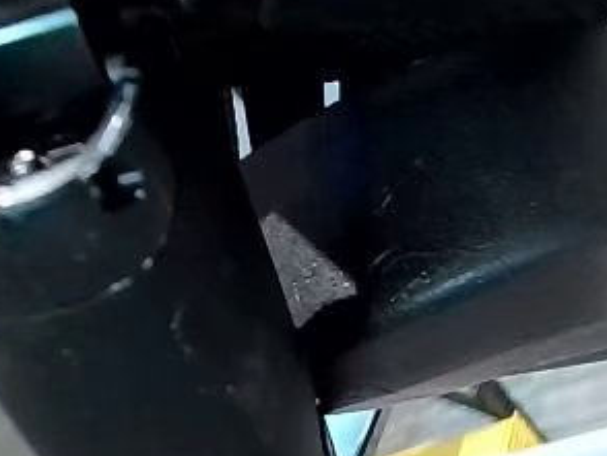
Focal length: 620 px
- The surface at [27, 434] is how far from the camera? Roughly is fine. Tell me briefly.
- Estimated at 0.07m.
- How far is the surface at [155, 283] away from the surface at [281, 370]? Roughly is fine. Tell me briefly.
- approx 0.02m
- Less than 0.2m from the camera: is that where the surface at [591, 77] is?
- yes
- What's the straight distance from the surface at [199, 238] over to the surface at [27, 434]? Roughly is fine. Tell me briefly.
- Estimated: 0.03m.
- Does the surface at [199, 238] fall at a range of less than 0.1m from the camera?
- yes
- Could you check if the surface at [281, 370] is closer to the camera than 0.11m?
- yes
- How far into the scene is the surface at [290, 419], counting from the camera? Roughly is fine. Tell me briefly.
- I'd estimate 0.07m.
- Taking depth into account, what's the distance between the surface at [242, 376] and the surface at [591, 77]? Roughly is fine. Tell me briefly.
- Close to 0.06m.
